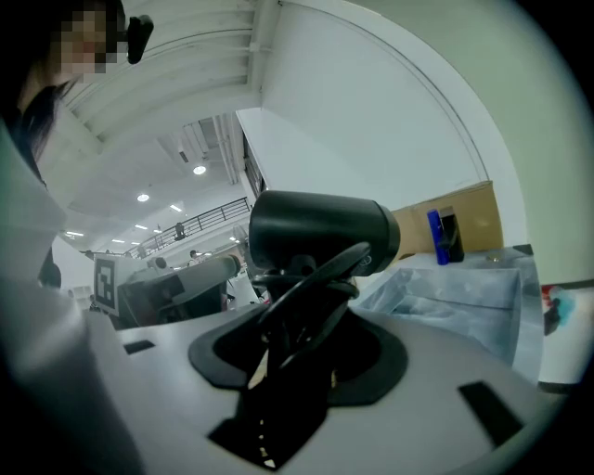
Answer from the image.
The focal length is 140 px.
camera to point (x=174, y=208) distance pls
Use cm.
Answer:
Roughly 480.8 centimetres.
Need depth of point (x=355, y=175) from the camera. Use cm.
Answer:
Roughly 69.8 centimetres.
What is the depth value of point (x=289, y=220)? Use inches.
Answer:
Roughly 4.2 inches.
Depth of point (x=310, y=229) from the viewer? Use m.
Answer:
Roughly 0.105 metres.
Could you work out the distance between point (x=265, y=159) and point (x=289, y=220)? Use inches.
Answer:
Roughly 84.6 inches.
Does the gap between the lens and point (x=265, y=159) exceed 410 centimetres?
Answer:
No.
